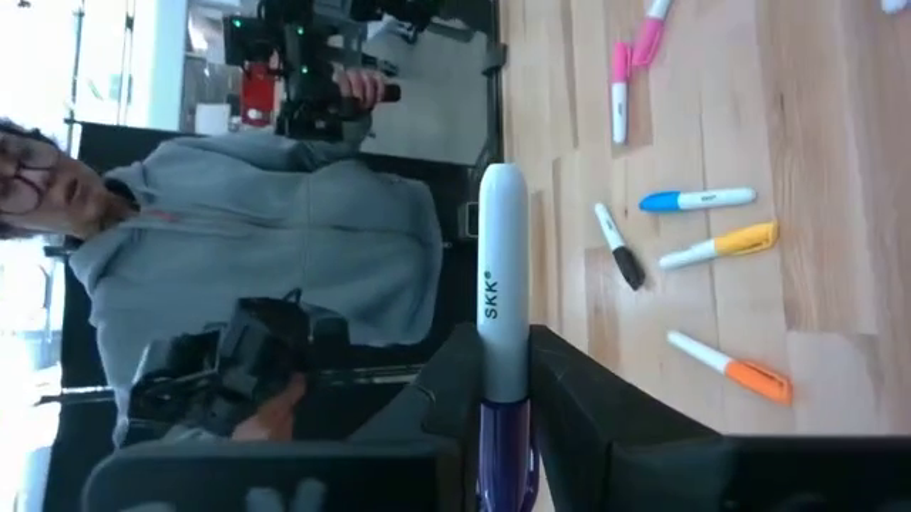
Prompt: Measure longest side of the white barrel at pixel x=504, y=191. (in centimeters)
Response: 4.9 centimeters.

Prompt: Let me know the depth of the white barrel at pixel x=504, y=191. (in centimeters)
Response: 9.5 centimeters.

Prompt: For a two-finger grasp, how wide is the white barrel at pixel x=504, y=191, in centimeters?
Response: 1.0 centimeters.

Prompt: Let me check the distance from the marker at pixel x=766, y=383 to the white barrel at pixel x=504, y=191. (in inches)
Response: 10.4 inches.

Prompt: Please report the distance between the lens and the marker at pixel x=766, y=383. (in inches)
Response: 10.7 inches.

